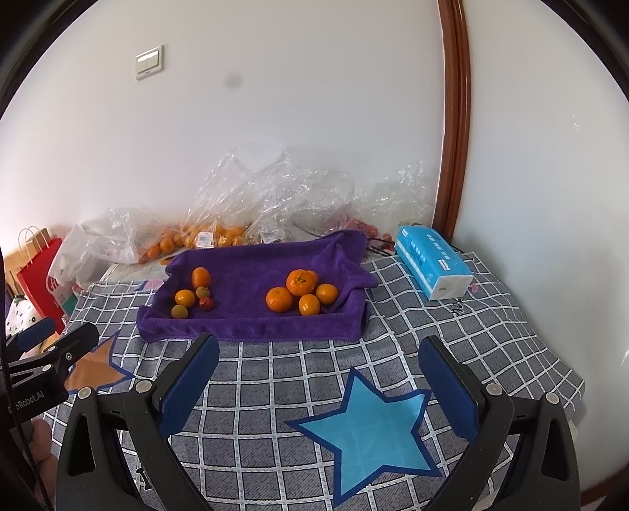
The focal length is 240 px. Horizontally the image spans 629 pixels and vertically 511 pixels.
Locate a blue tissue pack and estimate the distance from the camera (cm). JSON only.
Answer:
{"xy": [432, 265], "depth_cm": 36.3}

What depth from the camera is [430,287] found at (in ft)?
1.198

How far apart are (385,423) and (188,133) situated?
26.98 inches

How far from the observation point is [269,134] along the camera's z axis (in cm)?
50.4

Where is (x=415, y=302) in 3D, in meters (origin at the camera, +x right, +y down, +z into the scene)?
(0.155, 0.054, 0.365)

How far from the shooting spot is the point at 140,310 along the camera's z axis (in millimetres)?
300

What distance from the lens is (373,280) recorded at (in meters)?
0.380

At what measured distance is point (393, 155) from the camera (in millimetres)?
561

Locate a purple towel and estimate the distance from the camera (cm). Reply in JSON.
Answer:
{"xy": [251, 326], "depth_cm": 31.1}

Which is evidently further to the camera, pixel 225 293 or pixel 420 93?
pixel 420 93

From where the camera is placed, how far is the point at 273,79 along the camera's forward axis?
43.0 centimetres

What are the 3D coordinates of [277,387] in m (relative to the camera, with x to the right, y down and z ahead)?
(-0.050, 0.144, 0.265)

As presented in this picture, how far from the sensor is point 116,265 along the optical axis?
0.480 m

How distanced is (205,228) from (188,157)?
197 millimetres

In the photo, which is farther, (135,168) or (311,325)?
(135,168)

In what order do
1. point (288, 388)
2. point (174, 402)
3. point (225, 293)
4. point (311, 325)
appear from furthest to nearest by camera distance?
1. point (225, 293)
2. point (311, 325)
3. point (288, 388)
4. point (174, 402)

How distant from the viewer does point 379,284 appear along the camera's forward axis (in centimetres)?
42.0

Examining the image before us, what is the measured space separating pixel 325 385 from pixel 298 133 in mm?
524

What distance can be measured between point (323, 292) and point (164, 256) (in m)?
0.421
